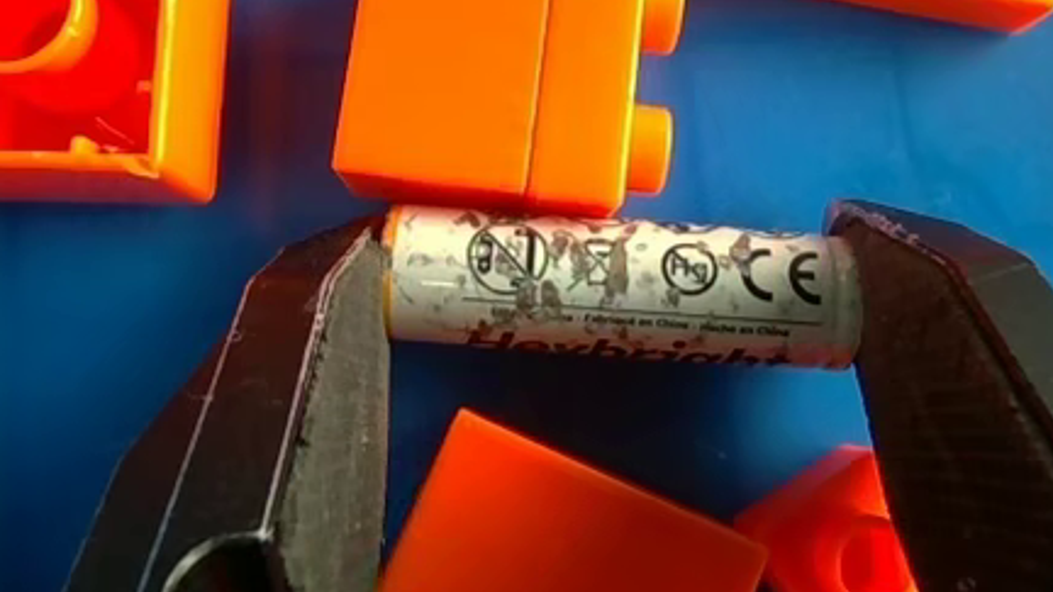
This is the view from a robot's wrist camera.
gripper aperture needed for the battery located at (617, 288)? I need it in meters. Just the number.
0.013
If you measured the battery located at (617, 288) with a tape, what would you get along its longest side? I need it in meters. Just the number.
0.047
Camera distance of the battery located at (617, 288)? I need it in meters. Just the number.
0.094
